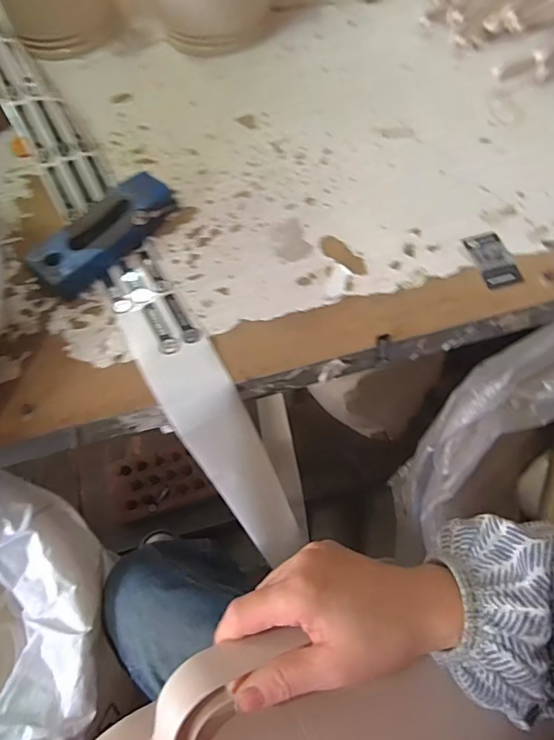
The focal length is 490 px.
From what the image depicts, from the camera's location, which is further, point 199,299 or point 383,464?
point 383,464

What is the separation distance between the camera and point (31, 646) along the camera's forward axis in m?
0.47

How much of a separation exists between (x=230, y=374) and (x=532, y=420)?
31.2 centimetres

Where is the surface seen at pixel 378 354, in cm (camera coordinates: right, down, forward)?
(8.6, -1.3, 41.4)

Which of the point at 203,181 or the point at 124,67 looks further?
the point at 124,67

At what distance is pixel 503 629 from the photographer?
249mm

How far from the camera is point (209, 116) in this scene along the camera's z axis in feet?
1.75

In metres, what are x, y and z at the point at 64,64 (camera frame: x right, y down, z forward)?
(-0.252, -0.362, 0.582)

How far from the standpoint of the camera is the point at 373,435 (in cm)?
91.5

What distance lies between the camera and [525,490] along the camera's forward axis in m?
0.70

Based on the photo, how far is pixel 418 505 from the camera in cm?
56.4

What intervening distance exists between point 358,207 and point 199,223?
14.8 centimetres

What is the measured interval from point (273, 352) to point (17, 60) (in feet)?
1.21

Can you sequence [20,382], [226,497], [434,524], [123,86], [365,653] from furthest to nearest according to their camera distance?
[123,86] → [434,524] → [226,497] → [20,382] → [365,653]

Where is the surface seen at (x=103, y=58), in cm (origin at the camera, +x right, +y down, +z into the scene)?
(-20.9, -37.4, 58.9)

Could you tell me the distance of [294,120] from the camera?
20.40 inches

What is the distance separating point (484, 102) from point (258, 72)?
0.25 m

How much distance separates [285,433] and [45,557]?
545 millimetres

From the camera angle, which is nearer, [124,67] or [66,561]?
[66,561]

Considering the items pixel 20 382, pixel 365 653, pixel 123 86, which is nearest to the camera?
pixel 365 653

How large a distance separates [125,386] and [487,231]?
0.34 metres

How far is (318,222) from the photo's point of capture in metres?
0.45

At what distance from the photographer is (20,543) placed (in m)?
0.45
